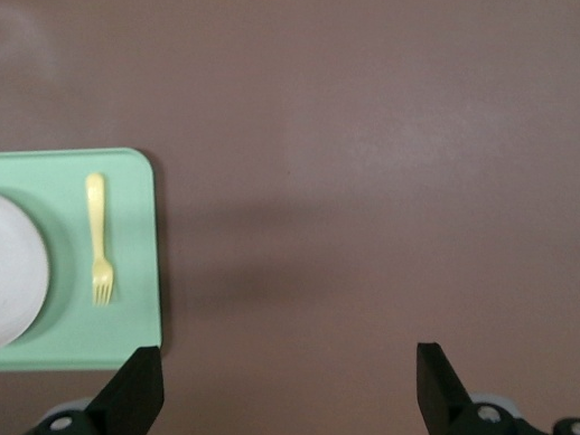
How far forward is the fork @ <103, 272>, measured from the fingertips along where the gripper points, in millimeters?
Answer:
about 355 millimeters
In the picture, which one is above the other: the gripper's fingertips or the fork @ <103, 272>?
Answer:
the fork @ <103, 272>
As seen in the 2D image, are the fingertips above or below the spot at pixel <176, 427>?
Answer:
above
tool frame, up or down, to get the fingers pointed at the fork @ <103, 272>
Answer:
down
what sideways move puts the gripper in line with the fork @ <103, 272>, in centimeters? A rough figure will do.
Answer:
left 25 centimeters
